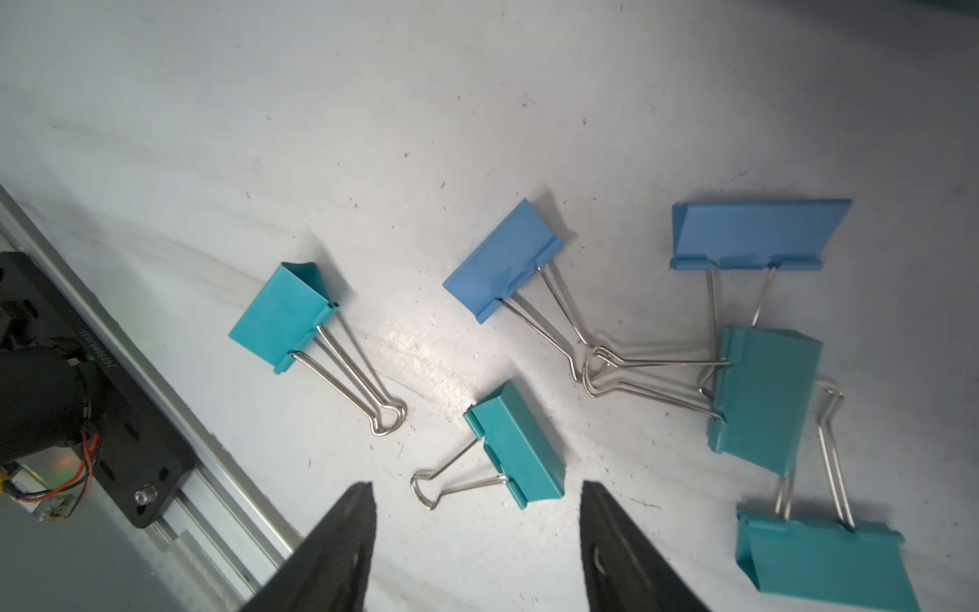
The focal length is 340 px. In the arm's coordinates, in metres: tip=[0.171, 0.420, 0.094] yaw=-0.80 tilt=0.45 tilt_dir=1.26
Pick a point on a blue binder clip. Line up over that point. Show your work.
Blue binder clip: pixel (525, 460)
Spot straight below the gripper: (509, 416)
Gap right in the picture ≈ 0.007 m
Gap up in the picture ≈ -0.019 m
Picture right, in the arm's axes = (cos(yaw), sin(yaw)) = (cos(-0.80), sin(-0.80)) = (0.697, -0.717)
Picture up, in the arm's axes = (-sin(yaw), cos(yaw)) = (0.717, 0.697)
Move = gap right × picture right + gap up × picture up = 0.007 × (0.697, -0.717) + (-0.019) × (0.717, 0.697) = (-0.009, -0.018) m
New position = tip + move = (0.171, 0.420) + (-0.009, -0.018) = (0.162, 0.402) m
Length of the move = √((-0.009)² + (-0.018)²) = 0.02012 m
Already lined up (within 0.02 m)? 0.02012 ≥ 0.02, so no
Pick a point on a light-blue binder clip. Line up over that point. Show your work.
Light-blue binder clip: pixel (290, 311)
Spot straight below the gripper: (509, 416)
Gap right in the picture ≈ -0.112 m
Gap up in the picture ≈ 0.042 m
Picture right, in the arm's axes = (cos(yaw), sin(yaw)) = (cos(-0.80), sin(-0.80)) = (0.697, -0.717)
Picture up, in the arm's axes = (-sin(yaw), cos(yaw)) = (0.717, 0.697)
Move = gap right × picture right + gap up × picture up = -0.112 × (0.697, -0.717) + 0.042 × (0.717, 0.697) = (-0.048, 0.110) m
New position = tip + move = (0.171, 0.420) + (-0.048, 0.110) = (0.123, 0.530) m
Length of the move = √((-0.048)² + 0.110²) = 0.120 m
Already lined up (within 0.02 m)? 0.120 ≥ 0.02, so no
